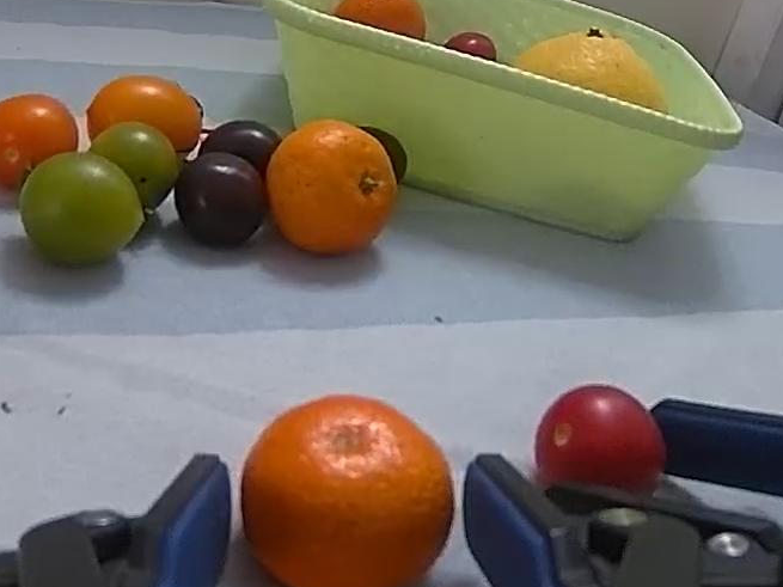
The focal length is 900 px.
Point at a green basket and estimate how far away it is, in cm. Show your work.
Location: (495, 135)
Opposite edges: (277, 31), (708, 155)
Apparent span = sqrt((708 - 277)^2 + (155 - 31)^2) = 448 px
Real span ≈ 14.9 cm
Depth = focal length * real span / apparent span = 900 * 14.9 / 448 = 29.9 cm
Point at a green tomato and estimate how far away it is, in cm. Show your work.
Location: (77, 200)
Opposite edges: (27, 235), (131, 182)
Apparent span = sqrt((131 - 27)^2 + (235 - 182)^2) = 117 px
Real span ≈ 3.0 cm
Depth = focal length * real span / apparent span = 900 * 3.0 / 117 = 23.1 cm
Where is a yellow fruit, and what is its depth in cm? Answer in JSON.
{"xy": [588, 60], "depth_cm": 29.8}
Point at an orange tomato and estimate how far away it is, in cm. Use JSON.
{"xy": [24, 130], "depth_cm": 23.6}
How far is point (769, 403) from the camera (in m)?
0.249
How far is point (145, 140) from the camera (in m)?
0.238
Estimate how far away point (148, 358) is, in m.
0.202
